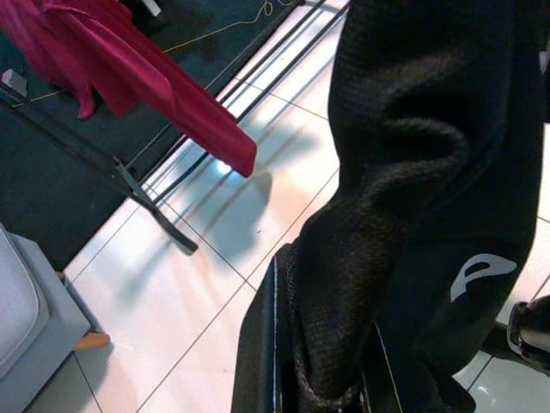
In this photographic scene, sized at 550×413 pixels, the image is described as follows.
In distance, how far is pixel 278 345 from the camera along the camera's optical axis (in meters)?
0.065

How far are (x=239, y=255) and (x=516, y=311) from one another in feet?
2.300

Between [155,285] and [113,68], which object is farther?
[155,285]

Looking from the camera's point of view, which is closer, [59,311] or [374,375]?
[374,375]

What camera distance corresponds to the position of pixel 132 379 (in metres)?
0.980

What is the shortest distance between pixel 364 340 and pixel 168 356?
41.05 inches

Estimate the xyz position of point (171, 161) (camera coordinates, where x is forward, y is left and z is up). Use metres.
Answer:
(1.303, 0.395, 0.167)

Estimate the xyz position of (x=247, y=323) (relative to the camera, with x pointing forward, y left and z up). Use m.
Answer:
(0.081, 0.007, -0.027)

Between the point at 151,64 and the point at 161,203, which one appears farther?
the point at 161,203

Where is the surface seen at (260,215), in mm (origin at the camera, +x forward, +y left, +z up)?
(1069, 51, -29)

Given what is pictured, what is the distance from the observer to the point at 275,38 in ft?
4.584

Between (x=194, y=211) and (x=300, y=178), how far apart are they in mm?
366

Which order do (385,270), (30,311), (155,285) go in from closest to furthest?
(385,270) → (30,311) → (155,285)

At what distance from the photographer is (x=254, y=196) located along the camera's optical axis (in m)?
1.102

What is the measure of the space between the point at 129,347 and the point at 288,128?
2.763ft

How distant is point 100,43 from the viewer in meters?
0.622

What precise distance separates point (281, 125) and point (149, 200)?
0.498 metres

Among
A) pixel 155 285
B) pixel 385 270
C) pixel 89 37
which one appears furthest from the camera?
pixel 155 285

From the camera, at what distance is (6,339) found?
2.585 feet

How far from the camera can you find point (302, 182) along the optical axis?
1079mm

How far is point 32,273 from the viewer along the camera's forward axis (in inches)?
36.87

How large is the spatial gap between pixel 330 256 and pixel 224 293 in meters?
0.969

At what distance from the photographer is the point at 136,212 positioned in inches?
48.46
